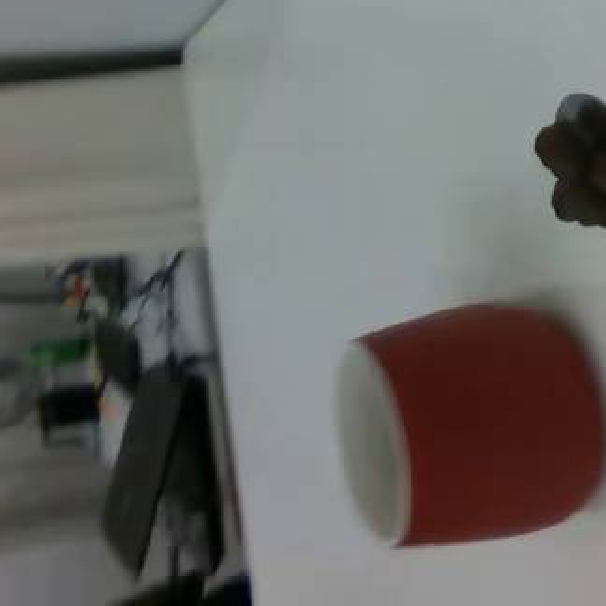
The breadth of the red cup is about 10.5 centimeters.
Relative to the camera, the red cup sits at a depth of 41.6 centimeters.
